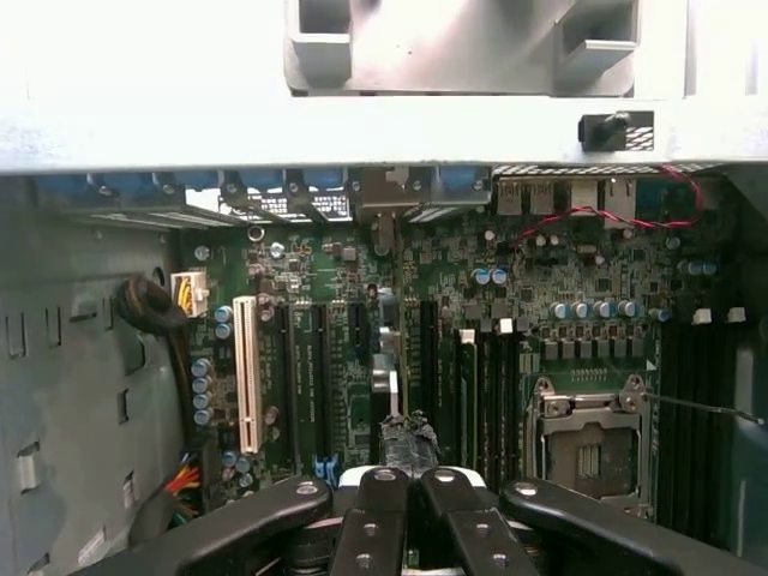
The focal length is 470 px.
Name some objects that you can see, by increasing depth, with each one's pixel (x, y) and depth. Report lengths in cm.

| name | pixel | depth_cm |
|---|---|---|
| black cable bundle | [142, 303] | 20.3 |
| white PCI slot | [245, 307] | 25.4 |
| green motherboard | [520, 337] | 26.0 |
| blue capacitor | [222, 315] | 26.0 |
| blue capacitor | [222, 331] | 26.0 |
| blue capacitor | [201, 384] | 26.1 |
| blue capacitor | [202, 367] | 26.1 |
| black memory slot | [283, 318] | 26.2 |
| blue capacitor | [201, 401] | 26.2 |
| blue capacitor | [203, 417] | 26.3 |
| blue capacitor | [483, 276] | 26.4 |
| blue capacitor | [498, 276] | 26.4 |
| blue capacitor | [228, 457] | 26.5 |
| blue capacitor | [244, 463] | 26.6 |
| black memory slot | [429, 324] | 26.8 |
| black memory slot | [323, 396] | 27.1 |
| black memory slot | [484, 461] | 27.5 |

